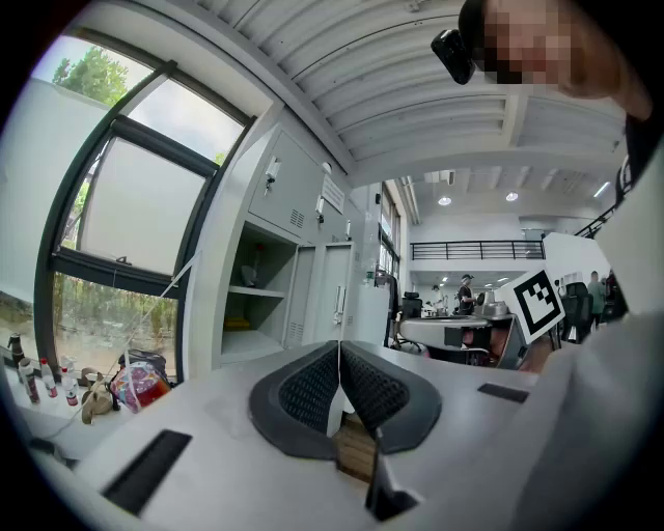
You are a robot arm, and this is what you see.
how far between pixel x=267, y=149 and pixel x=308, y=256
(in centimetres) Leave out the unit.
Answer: 44.5
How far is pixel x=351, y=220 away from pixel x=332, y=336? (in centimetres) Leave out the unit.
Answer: 77.0
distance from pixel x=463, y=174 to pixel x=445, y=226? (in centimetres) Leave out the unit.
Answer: 233.5
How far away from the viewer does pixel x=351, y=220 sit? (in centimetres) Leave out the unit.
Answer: 102.3
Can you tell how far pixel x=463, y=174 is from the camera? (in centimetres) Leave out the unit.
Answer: 378.0
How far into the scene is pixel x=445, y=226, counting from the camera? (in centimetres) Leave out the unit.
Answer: 565.1
